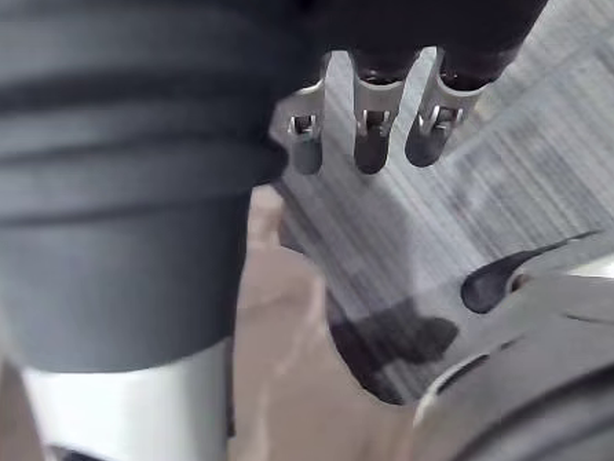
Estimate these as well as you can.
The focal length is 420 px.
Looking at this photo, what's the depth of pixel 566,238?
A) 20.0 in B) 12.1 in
A
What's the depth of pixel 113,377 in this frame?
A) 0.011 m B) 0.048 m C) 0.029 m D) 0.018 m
B
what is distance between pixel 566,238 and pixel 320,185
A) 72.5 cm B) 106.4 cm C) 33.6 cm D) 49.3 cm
C
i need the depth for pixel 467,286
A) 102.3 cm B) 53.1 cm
B
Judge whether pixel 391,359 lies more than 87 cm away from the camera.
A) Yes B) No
B
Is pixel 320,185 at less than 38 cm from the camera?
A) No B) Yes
A
